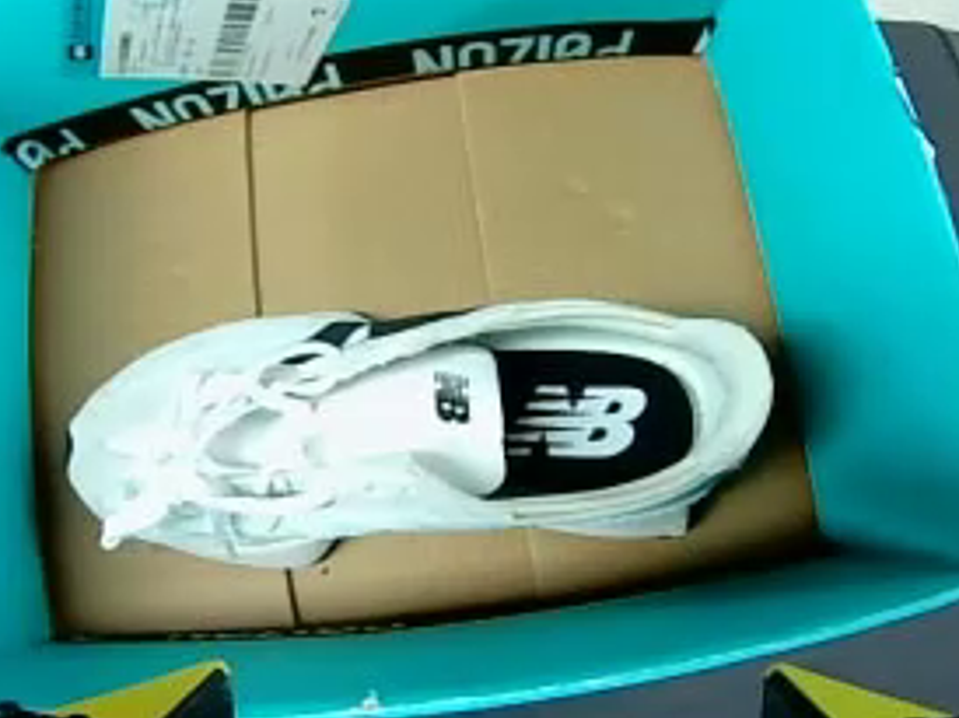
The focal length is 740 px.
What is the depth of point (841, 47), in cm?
23.0
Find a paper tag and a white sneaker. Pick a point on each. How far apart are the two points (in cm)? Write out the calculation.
Paper tag: at (173, 29), depth ≈ 27.7 cm
White sneaker: at (257, 439), depth ≈ 25.7 cm
Offset across the image ≈ 19.2 cm
Depth offset = 27.7 - 25.7 = 2.0 cm
Distance = sqrt(offset across the image^2 + depth offset^2) = sqrt(19.2^2 + 2.0^2) = 19.3 cm
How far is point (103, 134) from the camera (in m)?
0.34
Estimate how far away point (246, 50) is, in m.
0.31
